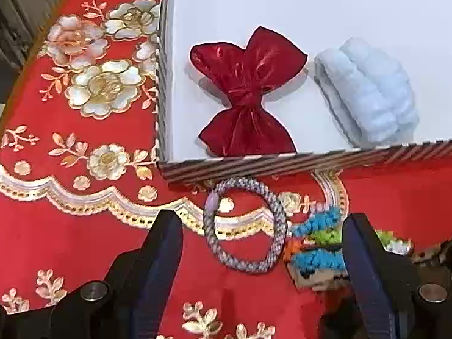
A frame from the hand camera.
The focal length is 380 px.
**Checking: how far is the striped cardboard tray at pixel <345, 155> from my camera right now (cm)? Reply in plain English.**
Looking through the camera, the striped cardboard tray at pixel <345, 155> is about 22.8 centimetres away.

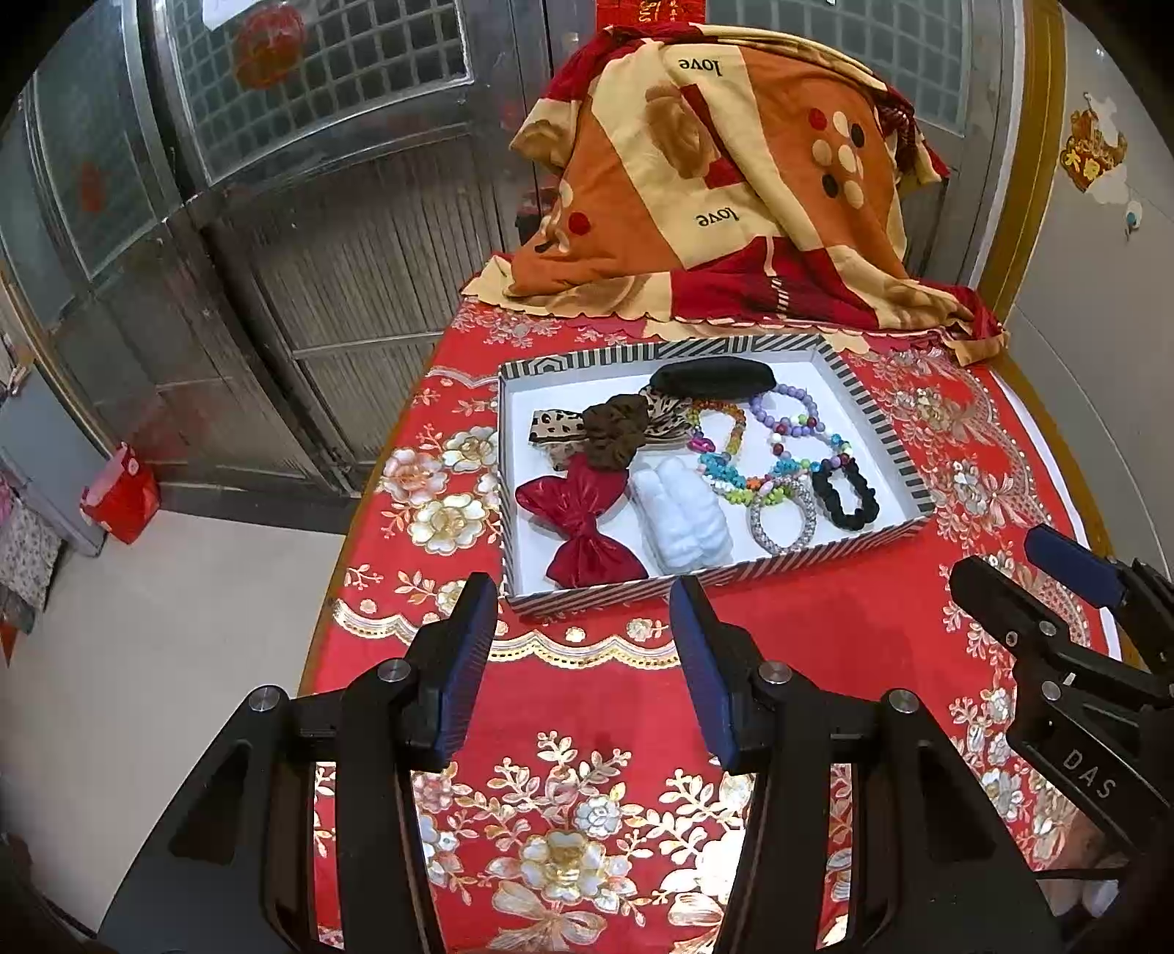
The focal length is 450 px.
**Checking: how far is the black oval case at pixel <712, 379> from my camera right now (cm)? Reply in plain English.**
Looking through the camera, the black oval case at pixel <712, 379> is about 37.1 centimetres away.

